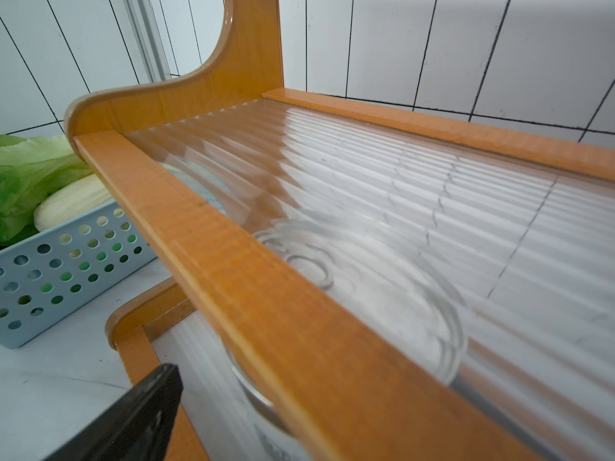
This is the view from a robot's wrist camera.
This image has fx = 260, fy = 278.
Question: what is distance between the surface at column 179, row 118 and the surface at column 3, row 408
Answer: 23 cm.

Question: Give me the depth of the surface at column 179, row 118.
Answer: 17 cm.

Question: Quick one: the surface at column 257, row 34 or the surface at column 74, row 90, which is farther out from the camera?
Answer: The surface at column 74, row 90.

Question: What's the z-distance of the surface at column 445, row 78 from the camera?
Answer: 27 cm.

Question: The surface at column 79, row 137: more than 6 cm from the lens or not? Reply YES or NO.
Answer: YES.

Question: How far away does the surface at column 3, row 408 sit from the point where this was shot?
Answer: 18 cm.

